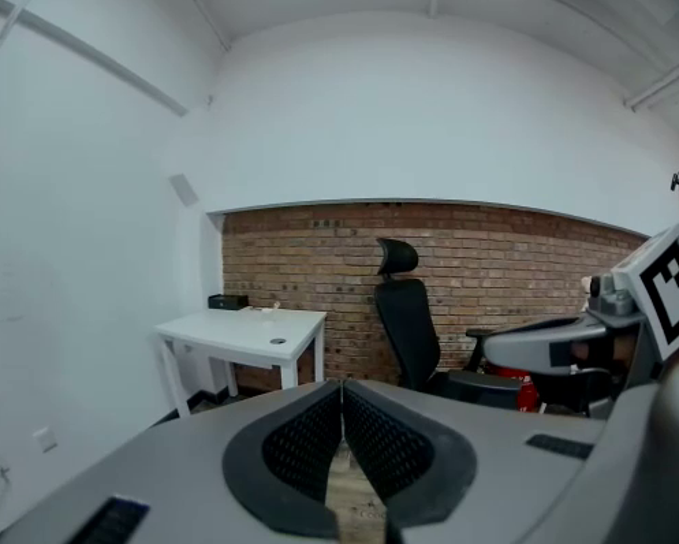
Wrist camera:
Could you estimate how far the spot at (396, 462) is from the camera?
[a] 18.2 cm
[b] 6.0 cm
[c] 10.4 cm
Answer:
[b] 6.0 cm
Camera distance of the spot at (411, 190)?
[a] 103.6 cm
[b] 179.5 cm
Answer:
[a] 103.6 cm
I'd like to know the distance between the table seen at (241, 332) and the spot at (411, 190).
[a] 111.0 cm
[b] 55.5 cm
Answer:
[a] 111.0 cm
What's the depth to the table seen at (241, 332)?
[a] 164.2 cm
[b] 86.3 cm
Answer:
[b] 86.3 cm
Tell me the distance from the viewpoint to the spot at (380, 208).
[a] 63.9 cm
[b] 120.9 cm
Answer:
[b] 120.9 cm
